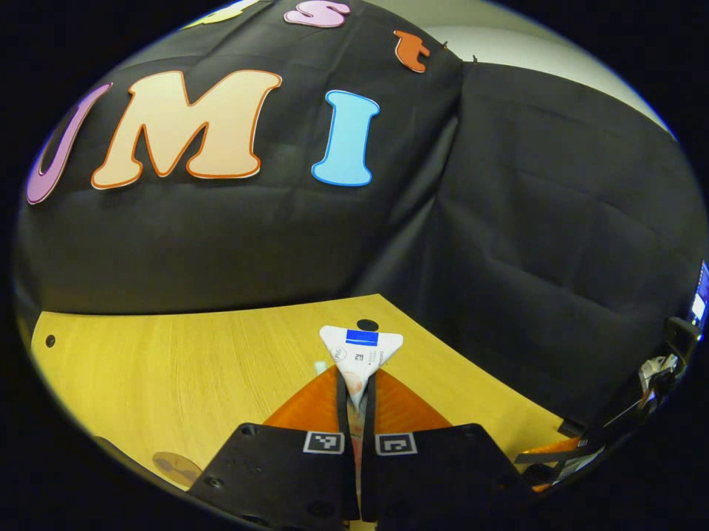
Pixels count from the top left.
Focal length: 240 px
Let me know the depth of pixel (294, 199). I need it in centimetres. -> 49.7 centimetres.
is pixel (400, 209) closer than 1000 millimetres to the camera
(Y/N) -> Y.
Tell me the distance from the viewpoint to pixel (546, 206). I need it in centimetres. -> 52.2 centimetres.
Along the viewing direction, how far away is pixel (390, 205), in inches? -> 26.5 inches.
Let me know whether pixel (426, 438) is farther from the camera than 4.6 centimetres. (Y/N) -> Y.
